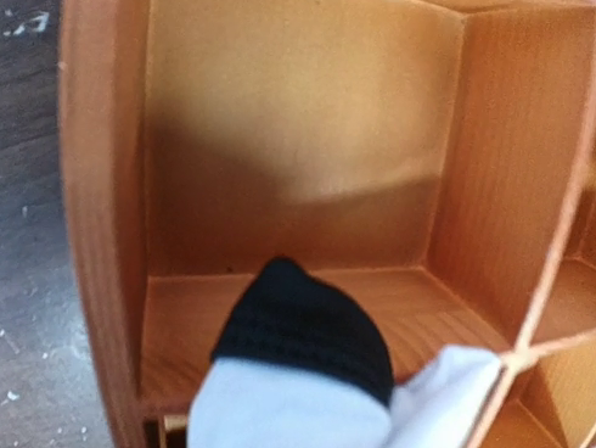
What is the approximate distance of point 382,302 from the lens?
0.339 ft

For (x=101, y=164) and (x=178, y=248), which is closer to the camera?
(x=101, y=164)

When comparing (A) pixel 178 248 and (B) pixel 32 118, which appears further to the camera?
(A) pixel 178 248

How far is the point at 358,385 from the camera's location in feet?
0.20

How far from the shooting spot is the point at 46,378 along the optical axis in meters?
0.10

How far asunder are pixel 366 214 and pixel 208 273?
0.05m

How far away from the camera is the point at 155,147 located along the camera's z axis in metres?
0.09

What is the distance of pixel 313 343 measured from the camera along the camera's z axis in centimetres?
6.3

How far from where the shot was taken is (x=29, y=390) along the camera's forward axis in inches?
4.13

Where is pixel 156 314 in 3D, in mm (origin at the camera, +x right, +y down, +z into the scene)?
(-32, 20, 87)

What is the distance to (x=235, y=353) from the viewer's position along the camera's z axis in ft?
0.20

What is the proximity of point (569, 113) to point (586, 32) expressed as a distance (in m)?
0.02

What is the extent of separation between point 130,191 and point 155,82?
0.03m

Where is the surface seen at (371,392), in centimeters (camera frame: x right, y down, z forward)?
(1.2, 2.7, 6.1)

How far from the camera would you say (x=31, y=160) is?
8.5cm

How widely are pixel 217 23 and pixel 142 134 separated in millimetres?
31

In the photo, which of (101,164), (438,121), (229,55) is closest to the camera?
(101,164)

